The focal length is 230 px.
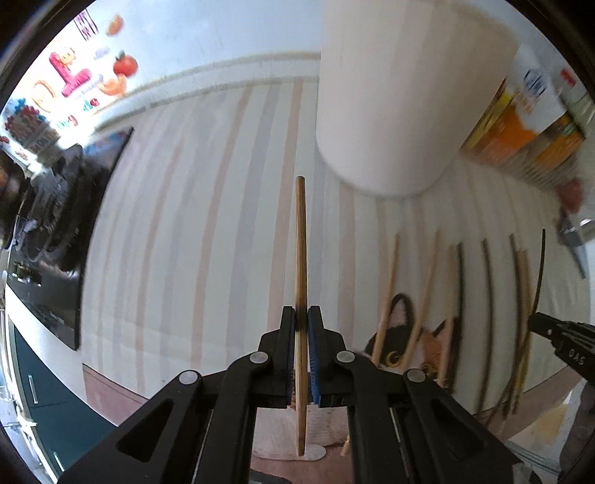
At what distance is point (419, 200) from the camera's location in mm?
221

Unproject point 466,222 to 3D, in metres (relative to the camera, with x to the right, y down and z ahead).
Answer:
(0.194, -0.035, 0.212)

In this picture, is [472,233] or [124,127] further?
[124,127]

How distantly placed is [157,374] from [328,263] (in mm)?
221

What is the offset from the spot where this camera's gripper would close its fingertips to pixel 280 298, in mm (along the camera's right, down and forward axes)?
(-17, 7, 74)

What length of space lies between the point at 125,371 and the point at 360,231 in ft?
1.043

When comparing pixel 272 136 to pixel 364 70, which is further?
pixel 272 136

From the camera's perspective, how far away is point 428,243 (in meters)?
0.209

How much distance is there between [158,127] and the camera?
0.914ft

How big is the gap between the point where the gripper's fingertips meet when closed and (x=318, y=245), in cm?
9.5

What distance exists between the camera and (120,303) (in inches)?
8.24

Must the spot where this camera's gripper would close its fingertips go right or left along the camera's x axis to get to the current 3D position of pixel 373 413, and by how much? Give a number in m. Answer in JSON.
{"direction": "right", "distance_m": 0.021}

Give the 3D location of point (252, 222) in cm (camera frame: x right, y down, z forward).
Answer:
(-4.8, -3.1, 22.4)

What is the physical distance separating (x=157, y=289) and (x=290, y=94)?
309 mm

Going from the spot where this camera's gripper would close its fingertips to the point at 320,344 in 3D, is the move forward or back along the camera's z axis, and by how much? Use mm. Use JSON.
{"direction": "back", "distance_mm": 43}

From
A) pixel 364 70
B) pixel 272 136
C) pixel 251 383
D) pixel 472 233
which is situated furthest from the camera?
pixel 272 136

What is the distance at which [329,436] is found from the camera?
0.542 ft

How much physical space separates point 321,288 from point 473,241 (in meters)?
0.186

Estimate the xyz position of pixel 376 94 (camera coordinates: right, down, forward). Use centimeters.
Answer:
(4.9, -10.1, 11.4)

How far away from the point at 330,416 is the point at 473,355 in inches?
6.52

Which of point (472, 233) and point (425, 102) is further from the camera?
point (472, 233)

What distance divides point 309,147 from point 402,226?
135 millimetres

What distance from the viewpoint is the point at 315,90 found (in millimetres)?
272

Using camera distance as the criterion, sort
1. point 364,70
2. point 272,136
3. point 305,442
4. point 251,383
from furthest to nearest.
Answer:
point 272,136 → point 305,442 → point 364,70 → point 251,383

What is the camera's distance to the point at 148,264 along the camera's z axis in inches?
8.64

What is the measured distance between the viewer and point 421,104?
108 millimetres

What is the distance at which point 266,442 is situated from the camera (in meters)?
0.167
